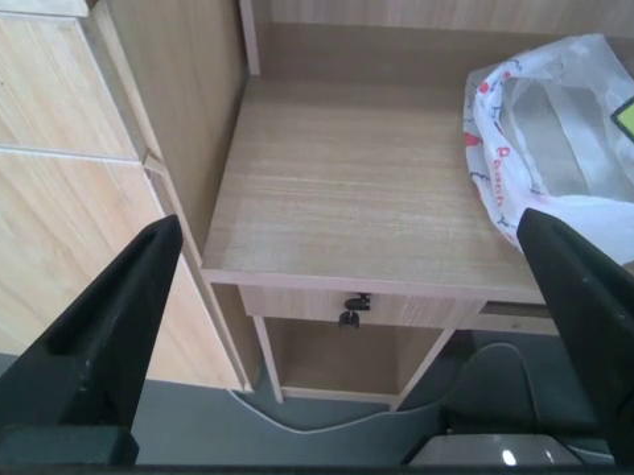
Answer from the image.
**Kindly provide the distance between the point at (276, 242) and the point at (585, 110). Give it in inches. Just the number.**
18.0

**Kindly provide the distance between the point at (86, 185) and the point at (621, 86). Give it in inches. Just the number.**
24.9

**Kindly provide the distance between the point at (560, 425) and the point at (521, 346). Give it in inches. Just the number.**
8.0

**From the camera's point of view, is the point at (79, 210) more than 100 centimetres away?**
nope

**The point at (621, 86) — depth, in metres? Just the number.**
0.545

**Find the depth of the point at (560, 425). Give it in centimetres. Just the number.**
104.8

